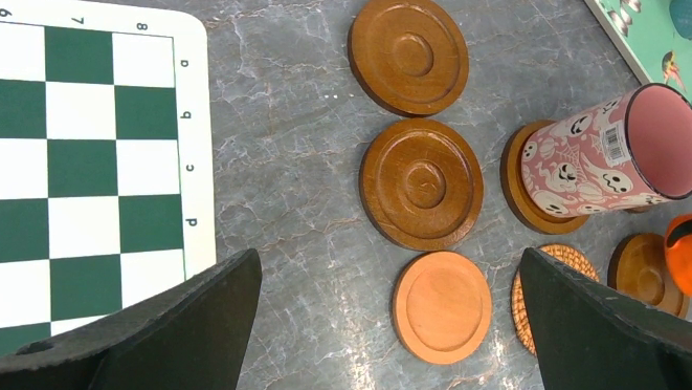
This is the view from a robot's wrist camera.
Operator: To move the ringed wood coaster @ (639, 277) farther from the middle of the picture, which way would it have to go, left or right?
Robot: right
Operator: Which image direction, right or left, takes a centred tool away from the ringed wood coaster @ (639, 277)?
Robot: left
